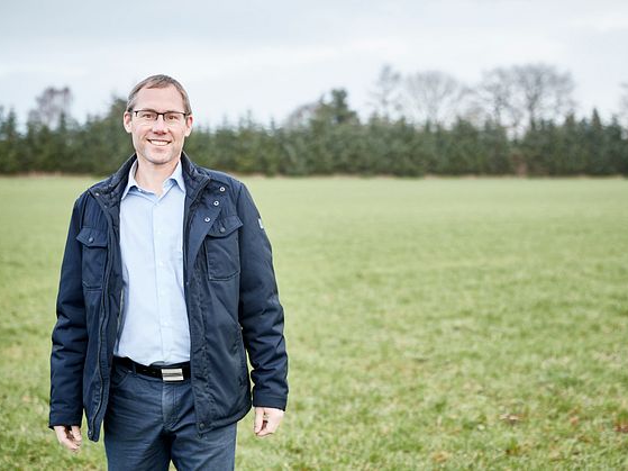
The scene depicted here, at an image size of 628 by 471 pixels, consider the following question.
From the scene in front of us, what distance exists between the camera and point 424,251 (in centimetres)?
1263

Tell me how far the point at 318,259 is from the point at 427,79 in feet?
184

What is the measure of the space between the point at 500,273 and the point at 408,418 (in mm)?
6280

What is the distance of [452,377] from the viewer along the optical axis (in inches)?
206

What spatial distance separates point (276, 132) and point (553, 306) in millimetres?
47160

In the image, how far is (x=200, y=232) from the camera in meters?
2.07

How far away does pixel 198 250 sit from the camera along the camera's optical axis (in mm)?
2050

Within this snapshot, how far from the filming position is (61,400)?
218cm

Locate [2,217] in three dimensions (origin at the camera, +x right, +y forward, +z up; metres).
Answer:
(-10.16, 19.11, 0.59)

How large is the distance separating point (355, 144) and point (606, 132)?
77.8 ft

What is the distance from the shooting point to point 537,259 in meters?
11.5

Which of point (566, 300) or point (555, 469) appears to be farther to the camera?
point (566, 300)

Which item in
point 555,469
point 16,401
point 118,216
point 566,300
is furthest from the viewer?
point 566,300

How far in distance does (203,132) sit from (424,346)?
47.7 meters

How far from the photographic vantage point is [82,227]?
2154 mm

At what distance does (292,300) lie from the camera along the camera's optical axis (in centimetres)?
833

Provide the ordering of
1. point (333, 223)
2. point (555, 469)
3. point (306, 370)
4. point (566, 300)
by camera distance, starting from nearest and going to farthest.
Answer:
1. point (555, 469)
2. point (306, 370)
3. point (566, 300)
4. point (333, 223)

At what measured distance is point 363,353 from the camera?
5951 mm

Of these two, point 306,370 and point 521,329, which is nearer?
point 306,370

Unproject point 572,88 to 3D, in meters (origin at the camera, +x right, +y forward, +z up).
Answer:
(27.43, 61.38, 15.62)

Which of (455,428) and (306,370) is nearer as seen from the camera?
(455,428)

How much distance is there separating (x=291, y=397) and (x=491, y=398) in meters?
1.64

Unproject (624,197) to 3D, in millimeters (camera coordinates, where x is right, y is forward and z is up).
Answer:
(15665, 29179, 1930)
